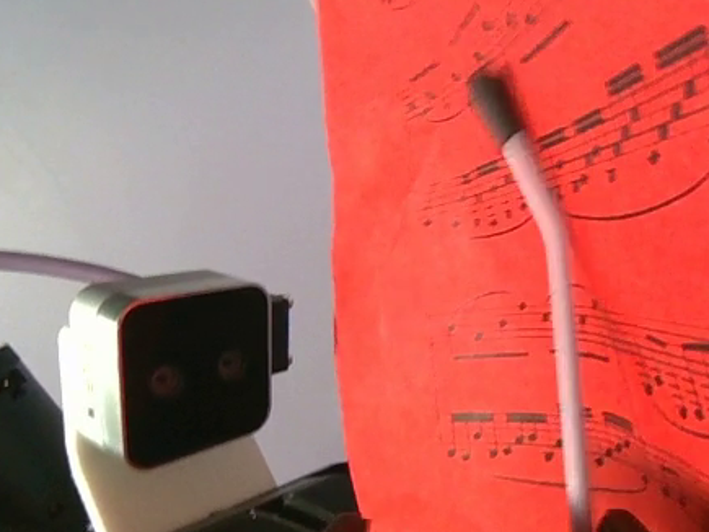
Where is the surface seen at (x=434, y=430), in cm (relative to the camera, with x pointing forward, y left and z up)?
(14.2, -1.7, -3.4)

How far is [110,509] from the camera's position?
18.1 cm

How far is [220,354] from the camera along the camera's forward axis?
182 mm

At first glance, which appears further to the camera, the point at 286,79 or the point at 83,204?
the point at 286,79

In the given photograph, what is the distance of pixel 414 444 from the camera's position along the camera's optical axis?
0.147 meters

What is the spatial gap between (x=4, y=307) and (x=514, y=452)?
2.124ft

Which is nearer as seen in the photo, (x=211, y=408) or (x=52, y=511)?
(x=211, y=408)

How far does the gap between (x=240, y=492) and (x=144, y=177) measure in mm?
561

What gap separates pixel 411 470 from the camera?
0.485 feet

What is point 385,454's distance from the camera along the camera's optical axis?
0.155 meters

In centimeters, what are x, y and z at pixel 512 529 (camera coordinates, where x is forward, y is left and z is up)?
(12.5, -2.9, -4.9)

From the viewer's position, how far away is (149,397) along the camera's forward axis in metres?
0.168

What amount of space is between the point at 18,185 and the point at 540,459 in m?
0.661

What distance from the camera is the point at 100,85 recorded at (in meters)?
0.704

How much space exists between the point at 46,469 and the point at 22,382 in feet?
0.092

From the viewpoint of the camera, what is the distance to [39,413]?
234 mm

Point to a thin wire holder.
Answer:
(564,332)

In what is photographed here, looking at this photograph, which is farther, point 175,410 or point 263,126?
point 263,126
